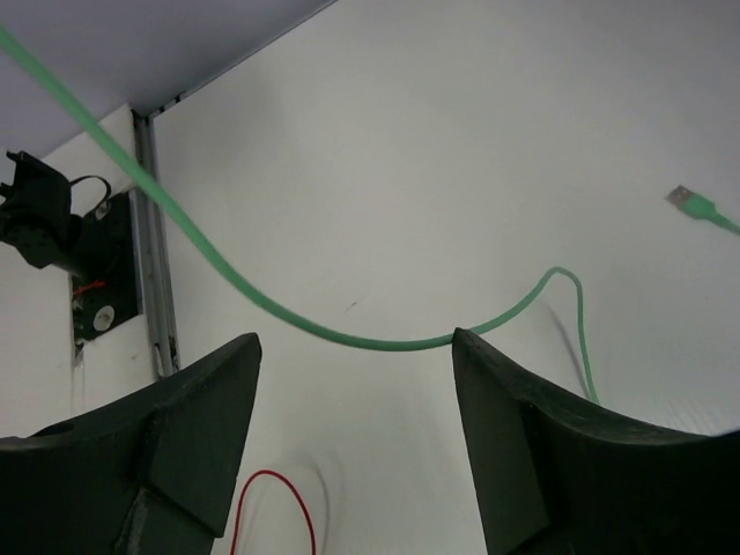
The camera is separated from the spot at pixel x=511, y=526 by 88 millimeters.
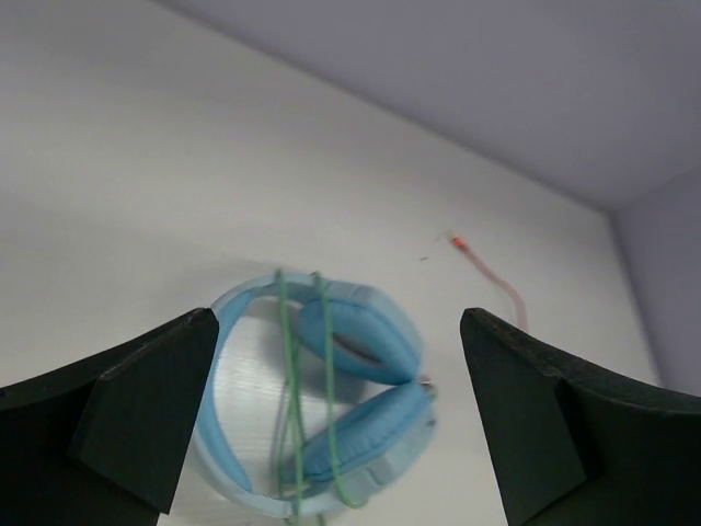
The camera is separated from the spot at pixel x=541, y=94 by 602 millimeters.
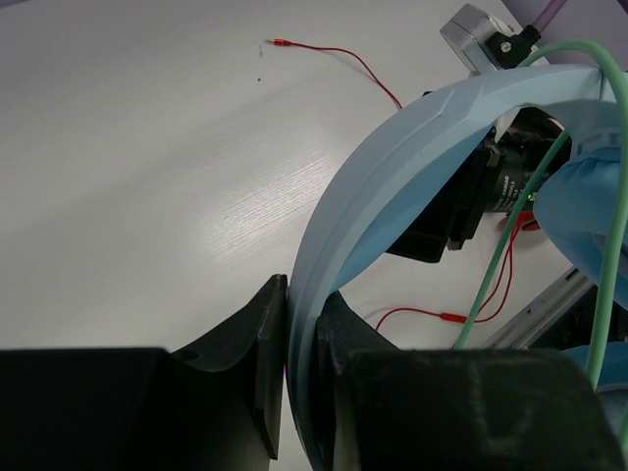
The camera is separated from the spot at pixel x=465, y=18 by 238 millimeters.
